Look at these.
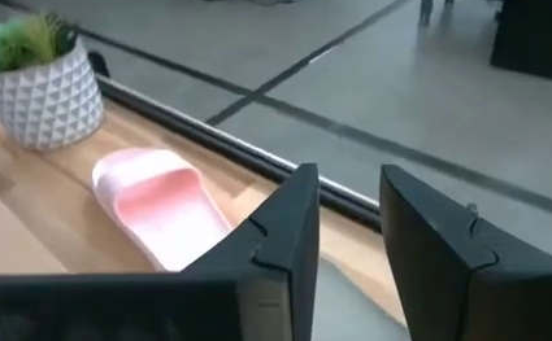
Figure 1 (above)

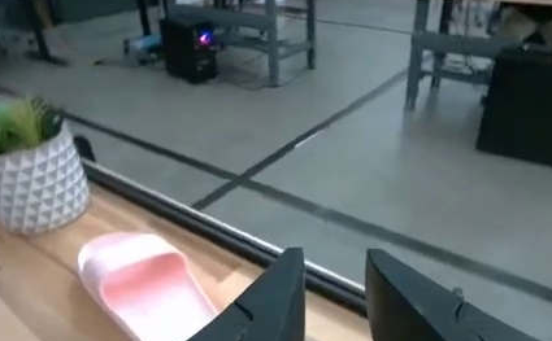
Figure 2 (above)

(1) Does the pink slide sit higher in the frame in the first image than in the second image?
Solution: yes
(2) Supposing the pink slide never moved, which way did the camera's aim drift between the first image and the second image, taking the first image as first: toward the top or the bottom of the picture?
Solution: the top
